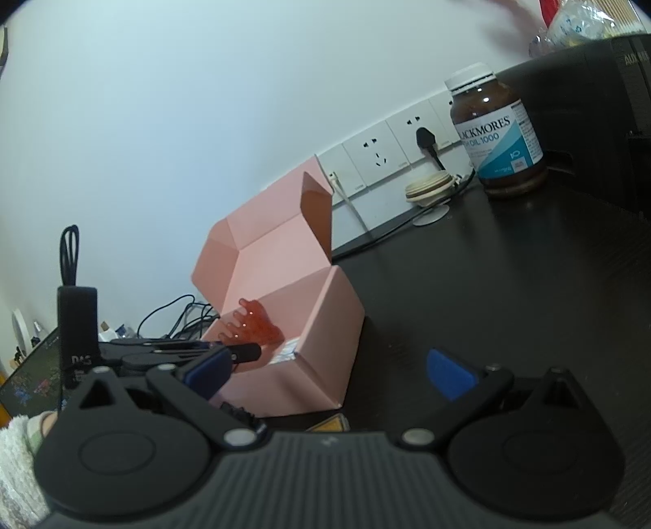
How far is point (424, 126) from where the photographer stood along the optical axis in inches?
17.18

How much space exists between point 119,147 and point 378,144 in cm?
56.6

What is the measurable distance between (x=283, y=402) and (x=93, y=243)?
0.753 metres

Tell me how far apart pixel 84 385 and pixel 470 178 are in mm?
501

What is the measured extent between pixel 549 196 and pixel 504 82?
154mm

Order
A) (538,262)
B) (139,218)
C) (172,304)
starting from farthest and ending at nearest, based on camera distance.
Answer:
1. (172,304)
2. (139,218)
3. (538,262)

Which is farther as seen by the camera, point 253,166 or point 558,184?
point 253,166

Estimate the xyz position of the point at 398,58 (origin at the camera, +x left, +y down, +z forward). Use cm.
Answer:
(-12.1, -36.7, 39.8)

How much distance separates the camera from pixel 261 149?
0.496m

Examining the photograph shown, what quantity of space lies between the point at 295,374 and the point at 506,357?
0.130 meters

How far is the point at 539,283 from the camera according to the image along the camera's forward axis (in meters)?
0.179

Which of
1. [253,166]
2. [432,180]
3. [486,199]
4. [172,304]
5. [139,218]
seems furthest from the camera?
[172,304]

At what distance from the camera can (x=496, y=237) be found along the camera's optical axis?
265 millimetres

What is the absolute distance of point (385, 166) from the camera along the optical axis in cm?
47.6

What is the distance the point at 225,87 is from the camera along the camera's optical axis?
0.453 meters

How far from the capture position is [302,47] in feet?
1.344

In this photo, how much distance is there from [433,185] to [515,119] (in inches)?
6.98

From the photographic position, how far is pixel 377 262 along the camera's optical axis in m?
0.383

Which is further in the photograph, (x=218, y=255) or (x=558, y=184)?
(x=218, y=255)

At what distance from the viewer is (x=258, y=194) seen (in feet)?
1.256

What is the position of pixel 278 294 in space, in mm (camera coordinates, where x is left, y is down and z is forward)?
(48, 17, 301)

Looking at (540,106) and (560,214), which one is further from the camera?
(540,106)

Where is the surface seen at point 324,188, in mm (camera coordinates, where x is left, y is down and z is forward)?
(3, -100, 331)
